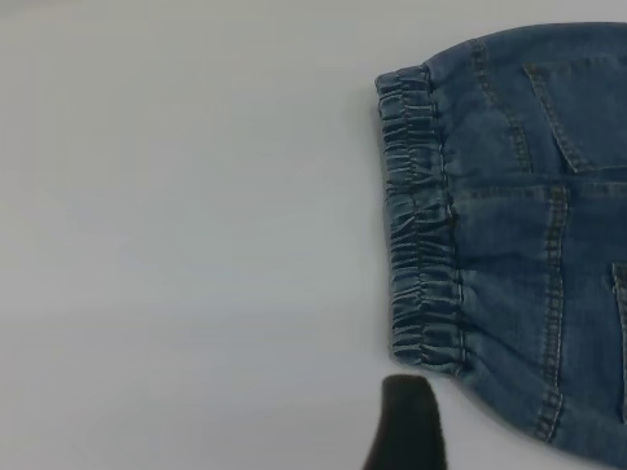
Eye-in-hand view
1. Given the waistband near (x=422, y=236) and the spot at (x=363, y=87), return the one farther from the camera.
spot at (x=363, y=87)
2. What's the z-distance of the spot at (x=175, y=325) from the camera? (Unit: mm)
498
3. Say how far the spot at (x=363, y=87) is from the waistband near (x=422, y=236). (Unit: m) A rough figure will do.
0.17
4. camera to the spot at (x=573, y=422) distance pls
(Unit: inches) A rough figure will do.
18
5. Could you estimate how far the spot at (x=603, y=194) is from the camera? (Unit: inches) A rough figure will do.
20
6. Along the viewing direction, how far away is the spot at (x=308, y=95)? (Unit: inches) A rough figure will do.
25
